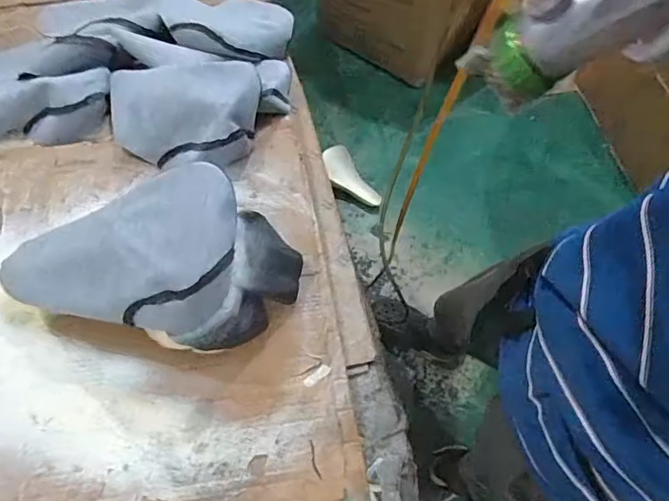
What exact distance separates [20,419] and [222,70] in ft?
1.723

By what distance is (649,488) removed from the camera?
1.156 feet

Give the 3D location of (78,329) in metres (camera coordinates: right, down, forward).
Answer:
(-0.321, 0.099, 0.608)

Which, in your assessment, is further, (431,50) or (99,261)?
(431,50)

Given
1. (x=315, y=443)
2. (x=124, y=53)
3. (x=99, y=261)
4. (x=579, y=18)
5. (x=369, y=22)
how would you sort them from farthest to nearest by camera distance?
(x=369, y=22) → (x=124, y=53) → (x=315, y=443) → (x=99, y=261) → (x=579, y=18)

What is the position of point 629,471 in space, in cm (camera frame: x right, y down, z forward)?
(21.3, 16.0, 36.0)

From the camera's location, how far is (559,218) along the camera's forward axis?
1458mm

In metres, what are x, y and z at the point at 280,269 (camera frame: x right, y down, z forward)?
(-0.070, 0.025, 0.631)

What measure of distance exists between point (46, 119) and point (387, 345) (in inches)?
39.44

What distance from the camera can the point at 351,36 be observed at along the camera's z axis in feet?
6.319

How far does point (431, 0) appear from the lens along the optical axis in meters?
1.671

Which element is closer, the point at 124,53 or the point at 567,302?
the point at 567,302

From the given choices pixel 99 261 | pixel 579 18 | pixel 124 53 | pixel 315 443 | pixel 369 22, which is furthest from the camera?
pixel 369 22

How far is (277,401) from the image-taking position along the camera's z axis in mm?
598

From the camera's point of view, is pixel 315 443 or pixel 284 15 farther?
pixel 284 15

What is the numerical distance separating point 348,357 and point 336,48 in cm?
170.0

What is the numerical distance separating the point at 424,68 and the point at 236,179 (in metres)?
1.474

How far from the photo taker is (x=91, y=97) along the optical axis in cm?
75.1

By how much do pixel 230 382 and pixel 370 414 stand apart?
18.6cm

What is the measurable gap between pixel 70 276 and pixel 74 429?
185 millimetres

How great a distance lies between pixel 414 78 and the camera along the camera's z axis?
201.5 cm

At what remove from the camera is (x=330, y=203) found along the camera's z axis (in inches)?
29.60

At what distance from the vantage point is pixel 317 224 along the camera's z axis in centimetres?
71.2
